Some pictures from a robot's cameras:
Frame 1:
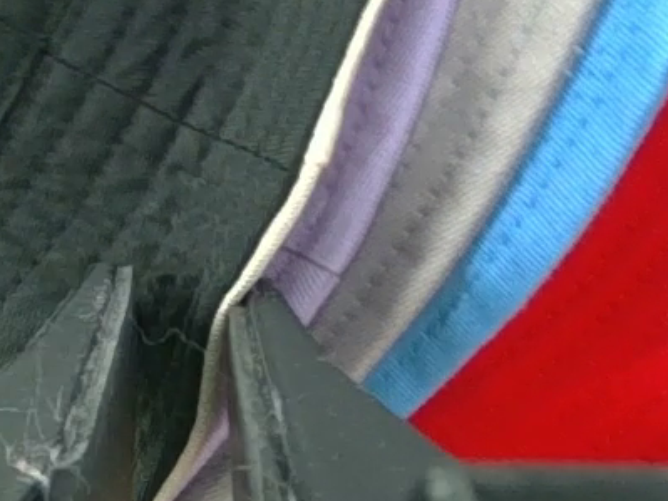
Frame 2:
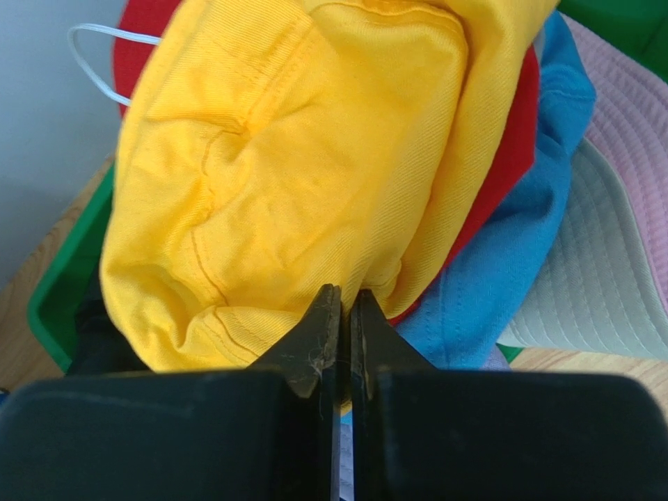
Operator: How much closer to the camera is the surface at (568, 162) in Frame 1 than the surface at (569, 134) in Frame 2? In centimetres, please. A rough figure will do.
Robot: 3
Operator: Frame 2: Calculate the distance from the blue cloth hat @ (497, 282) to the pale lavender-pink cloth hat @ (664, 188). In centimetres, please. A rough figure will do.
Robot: 8
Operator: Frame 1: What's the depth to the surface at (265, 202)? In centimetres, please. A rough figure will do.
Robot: 14
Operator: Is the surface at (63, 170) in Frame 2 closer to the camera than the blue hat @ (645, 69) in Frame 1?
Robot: no
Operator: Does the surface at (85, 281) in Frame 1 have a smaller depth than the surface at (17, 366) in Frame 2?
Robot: yes
